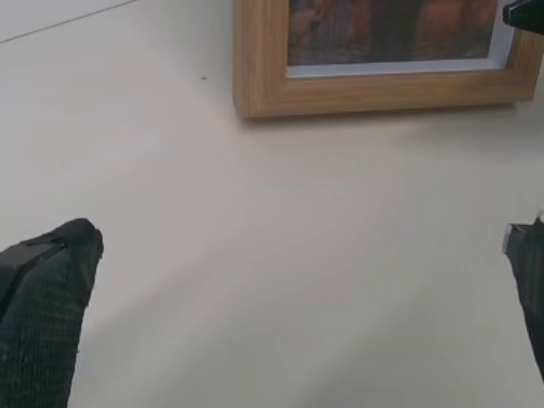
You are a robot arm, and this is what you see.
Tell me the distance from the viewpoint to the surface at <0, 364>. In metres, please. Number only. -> 0.066
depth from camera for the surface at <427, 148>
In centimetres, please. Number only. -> 22.1
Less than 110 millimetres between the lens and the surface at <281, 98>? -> no
